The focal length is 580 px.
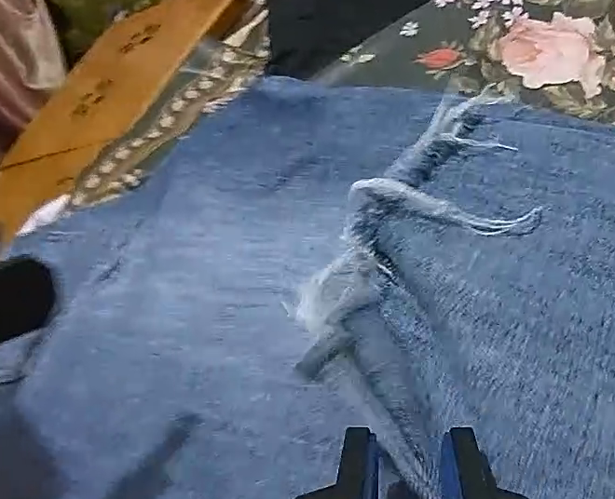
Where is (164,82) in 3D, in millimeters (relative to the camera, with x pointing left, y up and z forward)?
(179, 205, 673)

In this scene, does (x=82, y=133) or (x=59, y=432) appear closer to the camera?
(x=59, y=432)

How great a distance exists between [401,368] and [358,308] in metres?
0.03

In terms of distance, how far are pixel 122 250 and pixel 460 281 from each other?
0.17 meters

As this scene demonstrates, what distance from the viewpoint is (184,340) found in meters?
0.20

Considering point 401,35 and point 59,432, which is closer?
point 59,432

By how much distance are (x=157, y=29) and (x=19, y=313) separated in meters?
0.79

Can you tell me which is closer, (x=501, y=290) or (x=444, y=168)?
(x=501, y=290)

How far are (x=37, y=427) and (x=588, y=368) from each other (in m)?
0.20

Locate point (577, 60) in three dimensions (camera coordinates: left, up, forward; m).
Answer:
(-0.124, 0.094, 0.242)

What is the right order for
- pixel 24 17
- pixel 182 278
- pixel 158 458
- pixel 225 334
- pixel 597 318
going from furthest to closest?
1. pixel 24 17
2. pixel 182 278
3. pixel 225 334
4. pixel 158 458
5. pixel 597 318

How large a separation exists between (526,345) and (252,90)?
19.2 centimetres

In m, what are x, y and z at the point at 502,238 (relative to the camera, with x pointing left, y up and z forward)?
(-0.059, 0.004, 0.168)

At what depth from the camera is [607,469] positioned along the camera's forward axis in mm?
114

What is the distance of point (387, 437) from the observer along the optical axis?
0.14 m

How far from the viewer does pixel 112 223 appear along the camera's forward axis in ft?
1.02

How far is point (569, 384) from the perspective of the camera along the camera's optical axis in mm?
131

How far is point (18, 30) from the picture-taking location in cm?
151.6

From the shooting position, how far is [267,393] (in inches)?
6.62

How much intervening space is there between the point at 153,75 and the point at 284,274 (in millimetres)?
586

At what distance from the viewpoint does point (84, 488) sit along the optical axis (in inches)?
6.62

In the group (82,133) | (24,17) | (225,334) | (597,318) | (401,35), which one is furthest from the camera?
(24,17)

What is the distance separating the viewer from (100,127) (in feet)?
2.25
